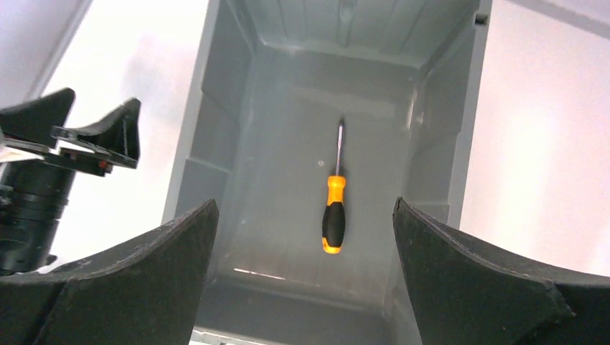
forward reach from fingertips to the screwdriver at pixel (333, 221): 135 mm.
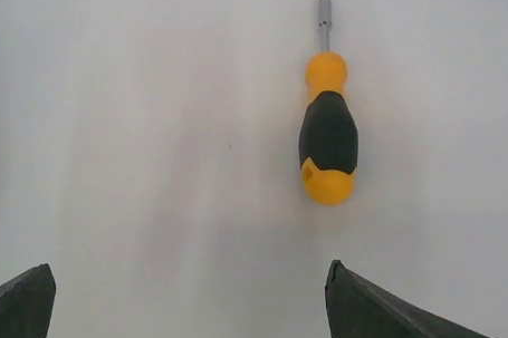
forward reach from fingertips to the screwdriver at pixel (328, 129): 123 mm.
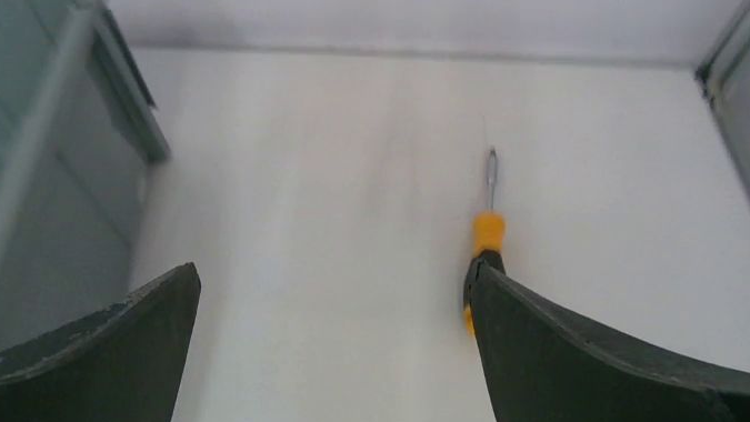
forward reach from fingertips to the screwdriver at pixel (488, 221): 161 mm.
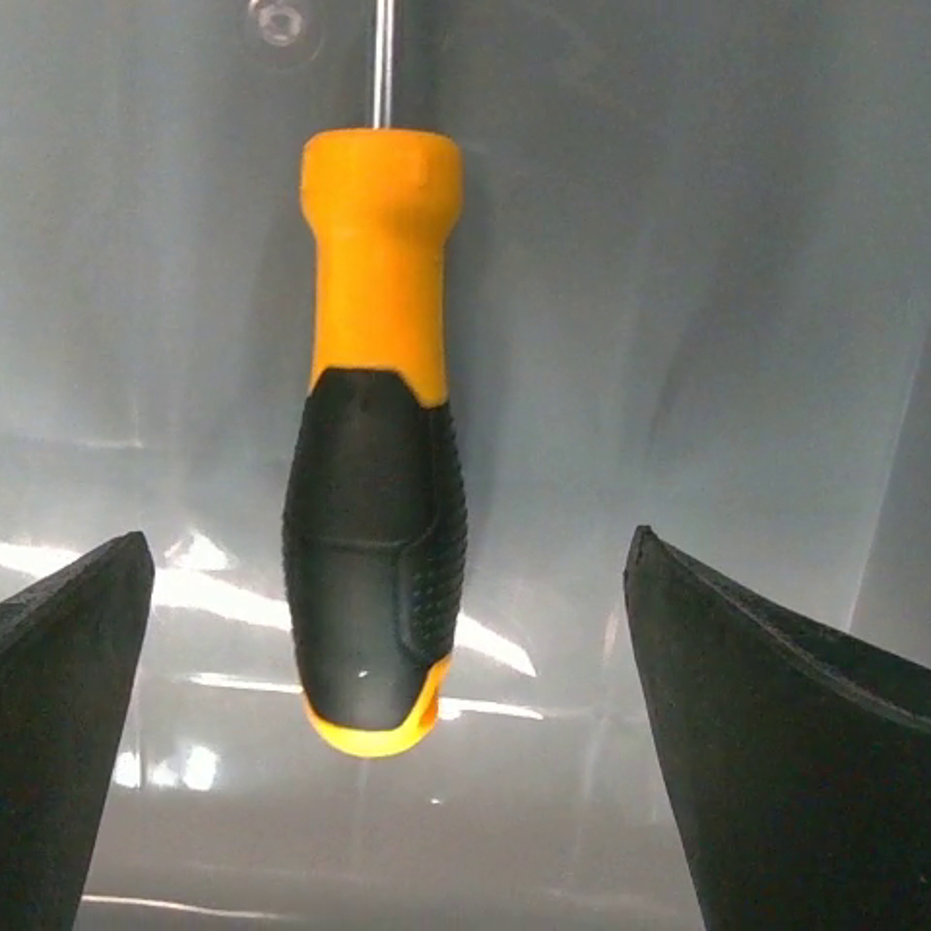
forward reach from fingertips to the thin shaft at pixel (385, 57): 63 mm.
